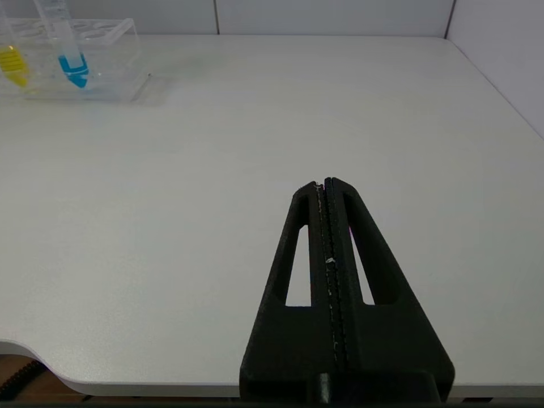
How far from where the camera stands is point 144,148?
43.9 centimetres

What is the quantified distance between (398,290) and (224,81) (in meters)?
0.546

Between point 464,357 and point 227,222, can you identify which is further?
point 227,222

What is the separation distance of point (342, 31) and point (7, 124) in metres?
0.580

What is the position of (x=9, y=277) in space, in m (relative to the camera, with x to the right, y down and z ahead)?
(-0.206, 0.058, 0.301)

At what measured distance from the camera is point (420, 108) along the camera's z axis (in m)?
0.500

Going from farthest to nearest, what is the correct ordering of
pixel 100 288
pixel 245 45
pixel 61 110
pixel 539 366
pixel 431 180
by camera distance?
pixel 245 45 > pixel 61 110 > pixel 431 180 > pixel 100 288 > pixel 539 366

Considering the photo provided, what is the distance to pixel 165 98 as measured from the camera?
0.536m

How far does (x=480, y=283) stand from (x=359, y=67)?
0.437 metres

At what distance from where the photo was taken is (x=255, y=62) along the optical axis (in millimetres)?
631

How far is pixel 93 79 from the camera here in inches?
20.52

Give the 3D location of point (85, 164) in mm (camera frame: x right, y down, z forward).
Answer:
(-203, -44, 417)

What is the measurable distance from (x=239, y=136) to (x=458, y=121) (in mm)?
285

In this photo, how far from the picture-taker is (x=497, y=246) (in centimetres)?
30.8

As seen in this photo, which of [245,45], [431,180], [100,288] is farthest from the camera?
[245,45]

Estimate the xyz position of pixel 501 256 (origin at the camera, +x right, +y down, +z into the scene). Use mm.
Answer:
(195, 45, 299)

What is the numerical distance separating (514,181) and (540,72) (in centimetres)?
17.9

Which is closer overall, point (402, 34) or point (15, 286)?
point (15, 286)

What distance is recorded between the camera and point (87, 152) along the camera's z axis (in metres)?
0.434

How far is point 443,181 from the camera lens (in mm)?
378

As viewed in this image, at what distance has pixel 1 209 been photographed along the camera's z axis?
14.27 inches

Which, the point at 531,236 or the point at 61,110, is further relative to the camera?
the point at 61,110

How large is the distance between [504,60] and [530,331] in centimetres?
44.0
